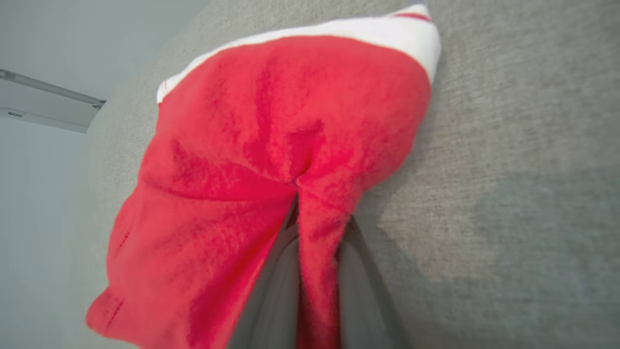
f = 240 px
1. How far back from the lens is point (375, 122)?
roughly 7.4 centimeters
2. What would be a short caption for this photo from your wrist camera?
Gripper pinching soft fabric
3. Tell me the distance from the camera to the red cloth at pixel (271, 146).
roughly 8.9 centimeters
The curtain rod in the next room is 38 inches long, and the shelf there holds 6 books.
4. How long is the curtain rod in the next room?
38 inches
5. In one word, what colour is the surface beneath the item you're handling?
Grey
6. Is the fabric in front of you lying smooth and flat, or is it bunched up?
It is bunched up and creased where the gripper meets it.
